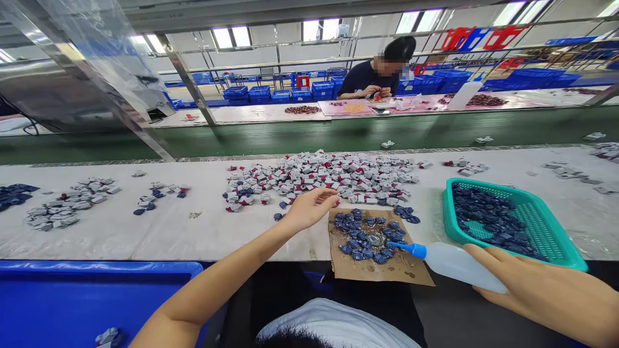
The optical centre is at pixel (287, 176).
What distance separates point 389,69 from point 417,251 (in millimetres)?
1248

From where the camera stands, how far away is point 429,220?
0.351 metres

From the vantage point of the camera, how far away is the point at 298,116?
2.982 feet

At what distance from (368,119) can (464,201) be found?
2.259ft

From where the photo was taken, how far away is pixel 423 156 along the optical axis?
0.518m

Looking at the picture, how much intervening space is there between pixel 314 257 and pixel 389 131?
86.7cm

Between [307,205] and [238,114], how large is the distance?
1.055 metres

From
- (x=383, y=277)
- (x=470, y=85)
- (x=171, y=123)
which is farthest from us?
(x=171, y=123)

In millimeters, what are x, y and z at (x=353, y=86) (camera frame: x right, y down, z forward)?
(510, -930, 1188)

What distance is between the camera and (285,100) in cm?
341.0

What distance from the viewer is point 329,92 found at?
3.253 meters

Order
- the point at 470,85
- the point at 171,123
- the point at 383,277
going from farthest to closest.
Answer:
the point at 171,123 → the point at 470,85 → the point at 383,277

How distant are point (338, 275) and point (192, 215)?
0.376 metres

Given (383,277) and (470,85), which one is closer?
(383,277)

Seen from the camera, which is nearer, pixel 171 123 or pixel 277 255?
pixel 277 255

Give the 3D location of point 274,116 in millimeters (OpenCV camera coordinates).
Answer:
(-84, -490, 941)

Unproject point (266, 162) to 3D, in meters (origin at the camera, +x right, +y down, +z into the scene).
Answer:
(-0.073, -0.063, 0.531)

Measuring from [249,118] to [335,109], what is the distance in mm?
535

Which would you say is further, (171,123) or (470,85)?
(171,123)

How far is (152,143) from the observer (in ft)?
1.731

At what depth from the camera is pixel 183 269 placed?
293 mm

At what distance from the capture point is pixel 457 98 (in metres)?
0.803

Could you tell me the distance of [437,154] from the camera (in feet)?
1.747
